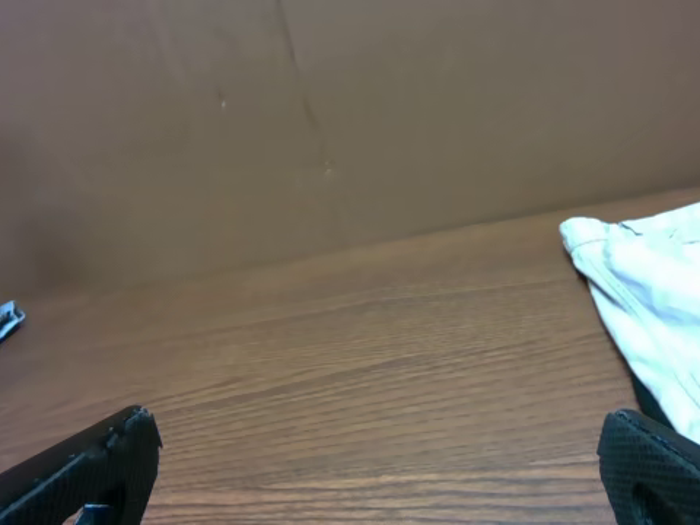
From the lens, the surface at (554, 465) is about eleven inches away.
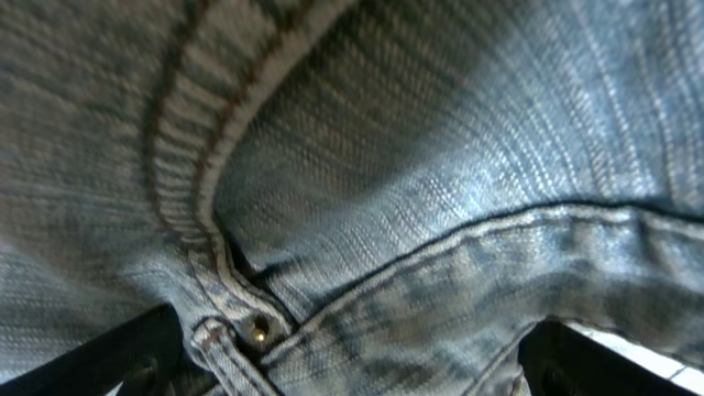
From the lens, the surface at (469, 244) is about four inches away.
